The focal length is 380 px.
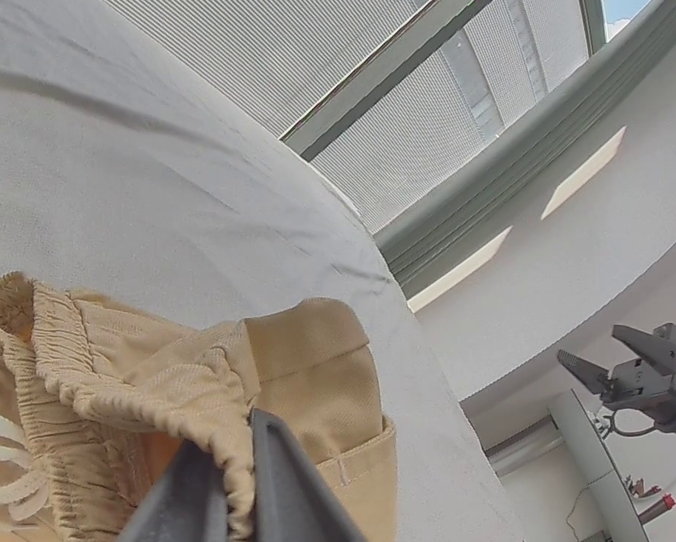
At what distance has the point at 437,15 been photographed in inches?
51.62

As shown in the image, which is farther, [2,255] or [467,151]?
[467,151]

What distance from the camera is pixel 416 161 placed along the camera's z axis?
1.826m

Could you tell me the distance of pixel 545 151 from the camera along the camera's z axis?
1.955 metres

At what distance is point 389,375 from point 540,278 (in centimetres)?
158.7

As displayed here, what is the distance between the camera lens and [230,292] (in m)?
0.482

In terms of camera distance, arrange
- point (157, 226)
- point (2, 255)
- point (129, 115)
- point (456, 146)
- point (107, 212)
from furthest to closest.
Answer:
1. point (456, 146)
2. point (129, 115)
3. point (157, 226)
4. point (107, 212)
5. point (2, 255)

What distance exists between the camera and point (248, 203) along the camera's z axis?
0.704 metres

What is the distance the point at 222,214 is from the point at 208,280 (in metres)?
0.169

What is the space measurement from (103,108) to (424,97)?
4.602 feet

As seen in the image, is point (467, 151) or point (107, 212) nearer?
point (107, 212)

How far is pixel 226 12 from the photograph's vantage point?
1.043 m

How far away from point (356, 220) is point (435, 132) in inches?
23.12

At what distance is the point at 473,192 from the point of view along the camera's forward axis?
1.984m

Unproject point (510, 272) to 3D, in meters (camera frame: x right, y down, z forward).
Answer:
(0.953, 0.026, 2.123)

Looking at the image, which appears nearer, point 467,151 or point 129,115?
point 129,115

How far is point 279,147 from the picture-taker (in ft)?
4.141

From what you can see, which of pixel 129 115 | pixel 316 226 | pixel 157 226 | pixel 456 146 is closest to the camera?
pixel 157 226

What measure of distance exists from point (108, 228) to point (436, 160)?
5.780 feet

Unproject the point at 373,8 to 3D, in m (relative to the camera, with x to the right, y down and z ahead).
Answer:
(0.183, -0.963, 1.265)

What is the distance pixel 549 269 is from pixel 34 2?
234.7 cm

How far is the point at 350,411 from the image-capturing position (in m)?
0.106

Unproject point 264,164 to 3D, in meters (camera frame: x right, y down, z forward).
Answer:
(-0.189, -0.280, 0.978)
